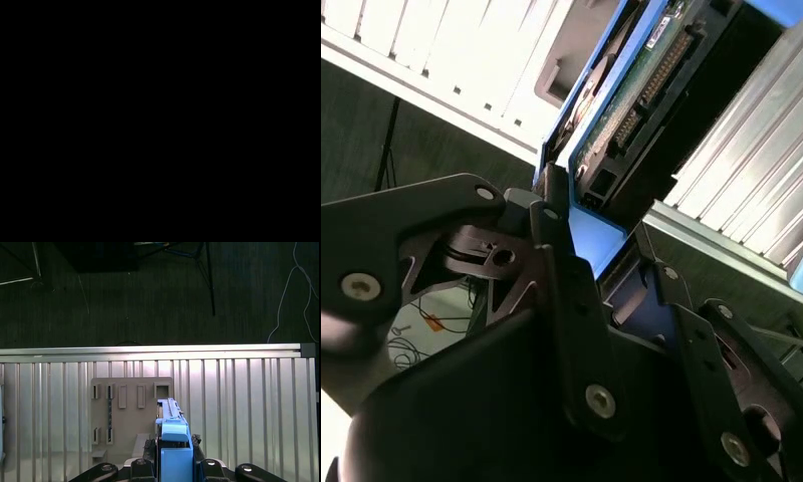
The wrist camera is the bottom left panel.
Give the 3D distance separating point (221, 256) and the grey holder plate at (131, 412). Use m. Leave out the unit.
1.26

Find the real distance, not the image one, between point (154, 307) and point (271, 297). Use m. Leave out the unit.
0.77

From point (178, 315), how far is point (187, 465)? Use m. Leave out the unit.
1.23

